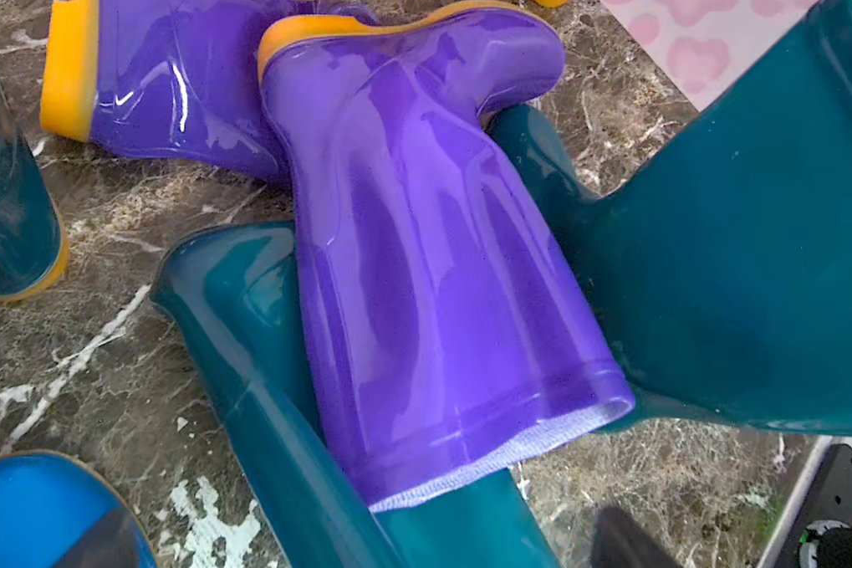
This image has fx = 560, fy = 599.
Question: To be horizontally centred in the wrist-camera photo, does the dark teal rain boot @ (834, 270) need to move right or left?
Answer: left

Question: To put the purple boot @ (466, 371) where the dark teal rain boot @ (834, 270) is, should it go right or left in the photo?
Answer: right

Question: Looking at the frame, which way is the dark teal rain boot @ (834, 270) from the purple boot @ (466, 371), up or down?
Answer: up

